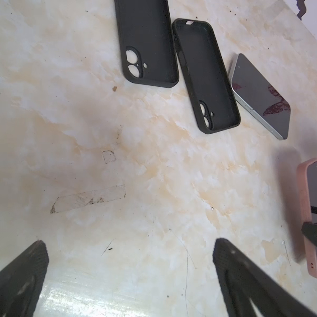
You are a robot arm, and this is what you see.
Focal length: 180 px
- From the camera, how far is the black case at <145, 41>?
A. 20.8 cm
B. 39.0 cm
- A.
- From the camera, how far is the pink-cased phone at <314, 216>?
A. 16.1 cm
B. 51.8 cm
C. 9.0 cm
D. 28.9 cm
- D.
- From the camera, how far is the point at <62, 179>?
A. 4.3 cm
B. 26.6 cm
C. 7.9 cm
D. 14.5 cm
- D.
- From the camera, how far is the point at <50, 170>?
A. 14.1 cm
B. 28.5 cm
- A.
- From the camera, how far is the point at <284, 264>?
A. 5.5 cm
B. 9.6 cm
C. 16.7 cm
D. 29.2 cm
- D.
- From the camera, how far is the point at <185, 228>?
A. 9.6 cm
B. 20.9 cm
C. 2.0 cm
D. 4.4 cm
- B.
